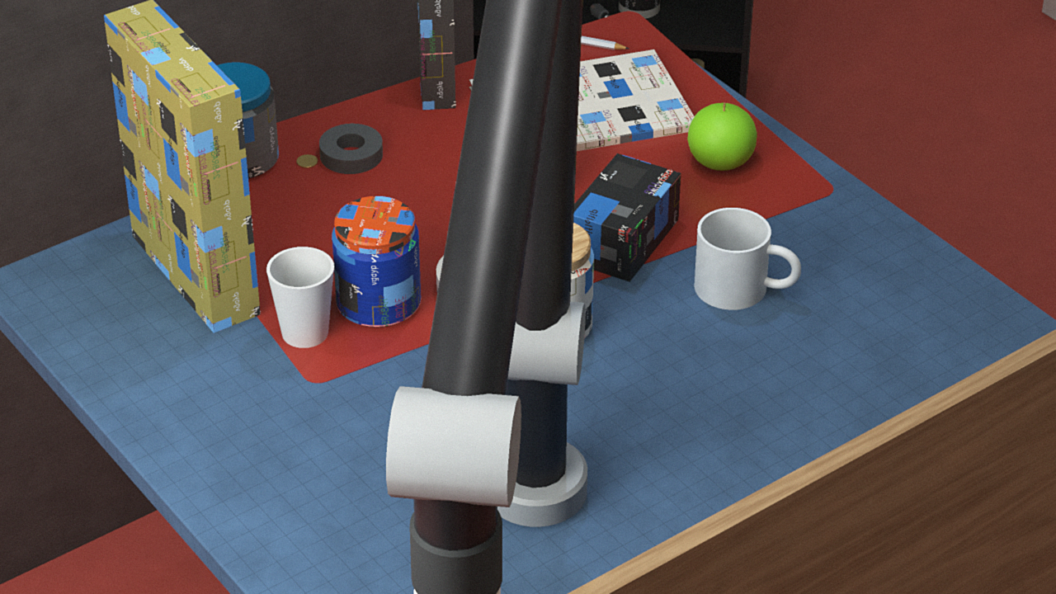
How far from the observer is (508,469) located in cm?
159.1

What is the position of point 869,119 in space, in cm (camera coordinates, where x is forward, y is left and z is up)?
(419.2, -59.5, 31.0)

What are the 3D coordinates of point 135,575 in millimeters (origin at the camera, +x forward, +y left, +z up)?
(3343, 546, -388)

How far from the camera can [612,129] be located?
2.75 meters

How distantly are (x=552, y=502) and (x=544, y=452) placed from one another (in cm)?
5.1

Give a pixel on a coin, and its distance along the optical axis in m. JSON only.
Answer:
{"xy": [307, 161], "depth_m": 2.719}

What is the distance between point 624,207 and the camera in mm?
2549

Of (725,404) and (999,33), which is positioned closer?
(725,404)

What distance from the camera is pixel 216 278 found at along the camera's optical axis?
2450mm

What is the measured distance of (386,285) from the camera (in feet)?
8.06

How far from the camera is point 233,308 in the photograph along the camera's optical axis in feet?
8.15

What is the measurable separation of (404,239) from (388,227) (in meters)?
0.02

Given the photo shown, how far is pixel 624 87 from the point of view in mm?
2818

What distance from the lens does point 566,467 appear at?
7.503ft

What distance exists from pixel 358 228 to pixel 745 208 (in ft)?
1.53

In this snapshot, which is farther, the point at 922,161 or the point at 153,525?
the point at 922,161

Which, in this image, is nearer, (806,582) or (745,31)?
(806,582)

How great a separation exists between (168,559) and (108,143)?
655 millimetres
